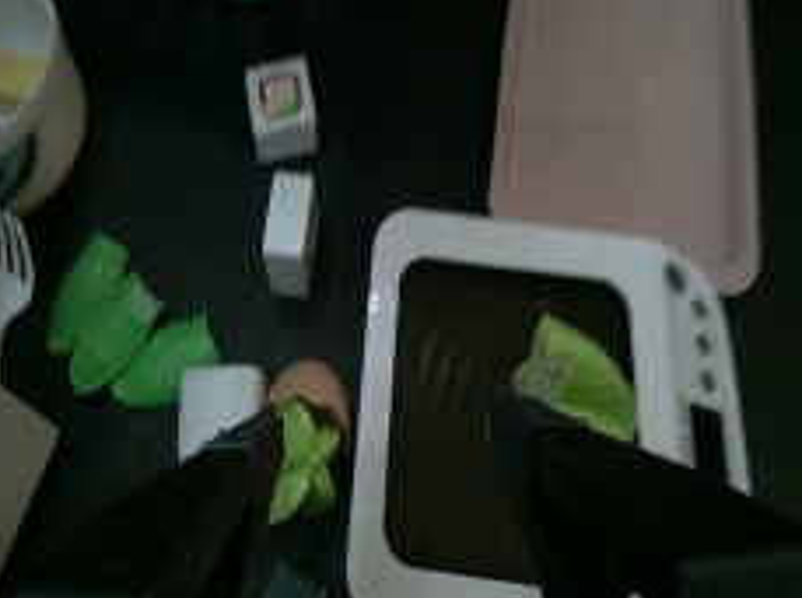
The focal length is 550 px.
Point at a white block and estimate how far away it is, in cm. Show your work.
Position in the image: (281, 96)
Edge pixels: (254, 115), (312, 104)
Apparent size = √((312 - 254)² + (115 - 104)²) = 59 px
Real size ≈ 3.3 cm
Depth = focal length · real size / apparent size = 550 · 3.3 / 59 = 30.8 cm
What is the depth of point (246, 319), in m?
0.29
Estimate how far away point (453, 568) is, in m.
0.25
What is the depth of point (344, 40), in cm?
34.5
